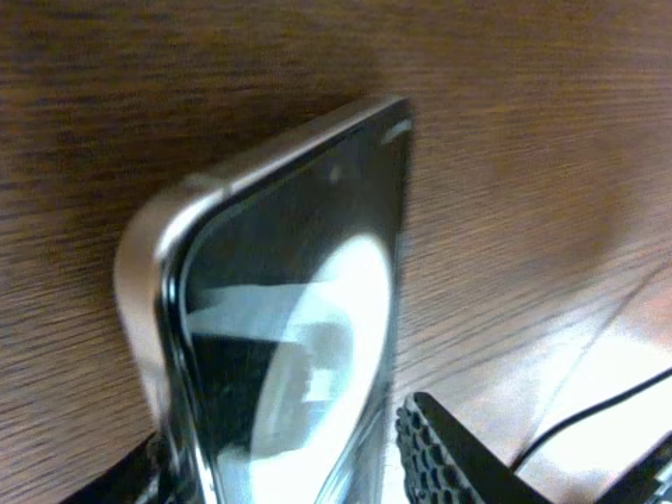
### Looking at this photo, what's the depth of the spot at (438, 459) in cm?
7.0cm

### Looking at this photo, what's the depth of the spot at (433, 480) in cm?
7.5cm

### Looking at this photo, what's the depth of the spot at (548, 67) in cm?
12.7cm

### Looking at this photo, what's the depth of the spot at (233, 338) in cm?
7.6cm

